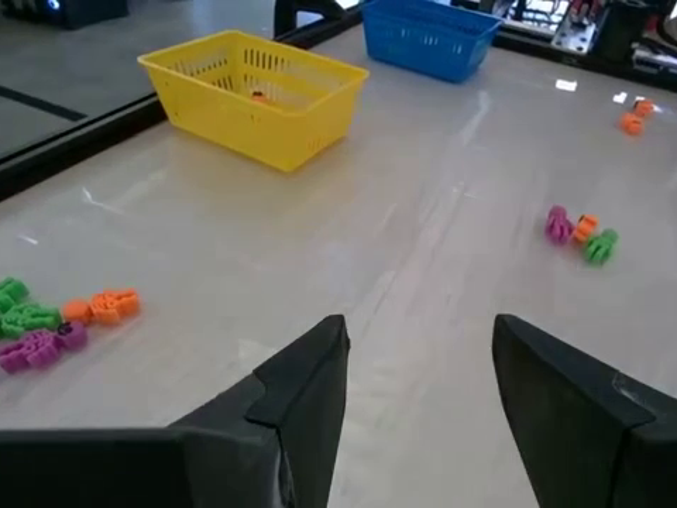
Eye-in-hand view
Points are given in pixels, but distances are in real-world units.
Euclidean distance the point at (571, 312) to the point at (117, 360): 26cm
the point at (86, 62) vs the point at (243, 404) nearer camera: The point at (243, 404)
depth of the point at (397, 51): 56cm
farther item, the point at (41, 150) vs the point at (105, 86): The point at (105, 86)
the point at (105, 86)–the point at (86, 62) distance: 35cm
